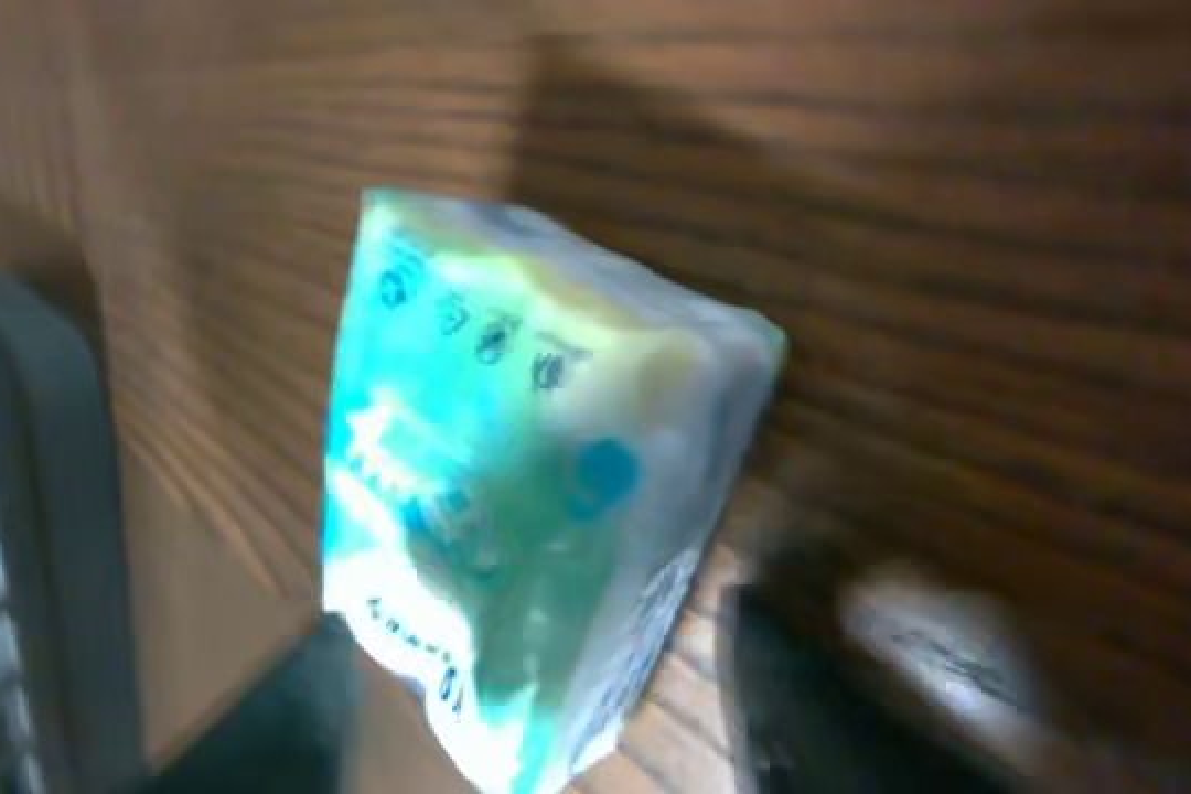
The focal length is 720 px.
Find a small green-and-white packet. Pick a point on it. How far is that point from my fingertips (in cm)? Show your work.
Where the fingertips would meet: pixel (515, 656), depth ≈ 9.5 cm
Small green-and-white packet: pixel (523, 486), depth ≈ 7.8 cm
Forward = object depth - fingertip depth = 7.8 - 9.5 = -1.7 cm
Right of the fingertips ≈ 0.1 cm
Down from the fingertips ≈ -2.5 cm
Distance = sqrt(forward^2 + right^2 + down^2) = sqrt((-1.7)^2 + 0.1^2 + (-2.5)^2) = 3.0 cm
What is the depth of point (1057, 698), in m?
0.074
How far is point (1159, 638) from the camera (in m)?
0.067
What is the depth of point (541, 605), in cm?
8.3
